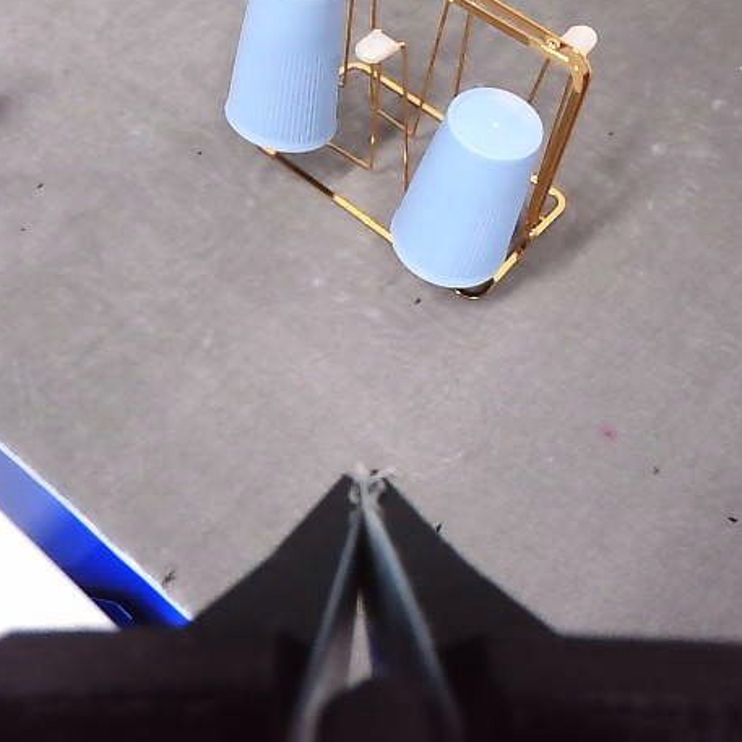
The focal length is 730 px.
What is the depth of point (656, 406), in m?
0.50
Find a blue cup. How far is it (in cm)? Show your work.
Position in the image: (283, 99)
Edges: (237, 52), (340, 60)
Apparent span = √((340 - 237)² + (60 - 52)²) = 103 px
Actual span ≈ 6.4 cm
Depth = focal length · actual span / apparent span = 730 · 6.4 / 103 = 45.4 cm
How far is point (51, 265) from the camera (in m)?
0.52
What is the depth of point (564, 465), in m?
0.47
